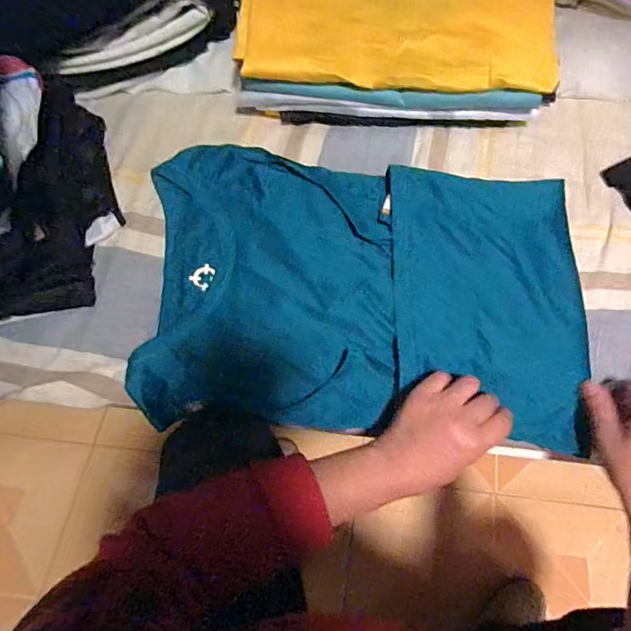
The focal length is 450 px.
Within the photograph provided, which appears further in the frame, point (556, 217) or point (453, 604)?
point (453, 604)

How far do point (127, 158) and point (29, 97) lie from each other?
4.27 inches

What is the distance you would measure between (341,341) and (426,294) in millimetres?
100

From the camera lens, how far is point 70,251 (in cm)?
50.3

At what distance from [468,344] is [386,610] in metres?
0.586

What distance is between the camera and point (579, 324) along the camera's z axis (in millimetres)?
426

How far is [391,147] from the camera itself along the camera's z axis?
547 millimetres

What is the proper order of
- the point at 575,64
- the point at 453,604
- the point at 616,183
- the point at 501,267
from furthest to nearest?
the point at 453,604 → the point at 575,64 → the point at 616,183 → the point at 501,267

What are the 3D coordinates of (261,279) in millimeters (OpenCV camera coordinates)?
(-54, -38, 490)

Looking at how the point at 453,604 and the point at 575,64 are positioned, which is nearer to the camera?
the point at 575,64

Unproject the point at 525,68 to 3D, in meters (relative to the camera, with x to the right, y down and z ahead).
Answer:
(0.230, -0.271, 0.468)

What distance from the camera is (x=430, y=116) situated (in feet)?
1.716

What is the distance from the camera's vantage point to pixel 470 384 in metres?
0.389

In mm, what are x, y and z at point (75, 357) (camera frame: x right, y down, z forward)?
(-234, 41, 485)

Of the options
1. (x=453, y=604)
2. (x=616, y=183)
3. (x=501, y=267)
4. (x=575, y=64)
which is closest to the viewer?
(x=501, y=267)

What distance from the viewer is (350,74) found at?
50.4cm

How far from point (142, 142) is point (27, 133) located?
13.2 centimetres

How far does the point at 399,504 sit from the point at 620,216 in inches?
23.18

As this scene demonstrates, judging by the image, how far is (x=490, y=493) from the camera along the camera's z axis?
2.615 ft

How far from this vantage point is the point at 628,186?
1.598 feet

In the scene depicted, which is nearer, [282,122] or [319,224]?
[319,224]

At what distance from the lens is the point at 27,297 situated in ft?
1.588

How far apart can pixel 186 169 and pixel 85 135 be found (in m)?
0.121
